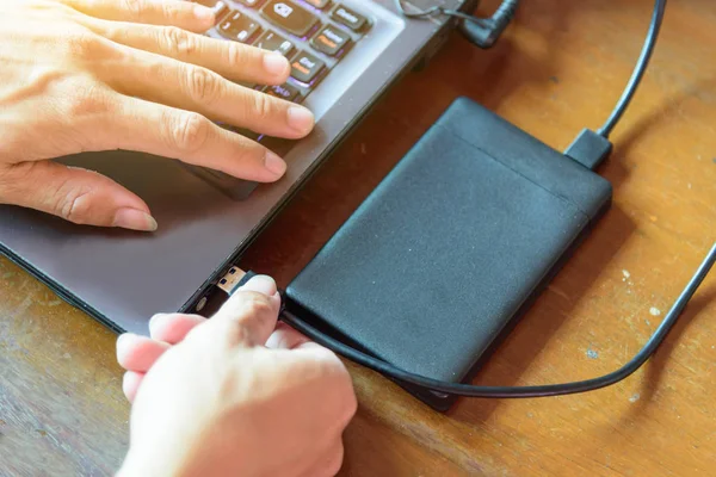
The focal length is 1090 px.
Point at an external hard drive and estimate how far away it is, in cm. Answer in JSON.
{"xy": [451, 246], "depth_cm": 41.0}
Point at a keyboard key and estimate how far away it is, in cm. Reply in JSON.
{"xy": [239, 28], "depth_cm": 43.9}
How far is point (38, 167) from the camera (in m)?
0.410
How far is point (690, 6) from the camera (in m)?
0.469
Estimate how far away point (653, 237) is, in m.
0.429
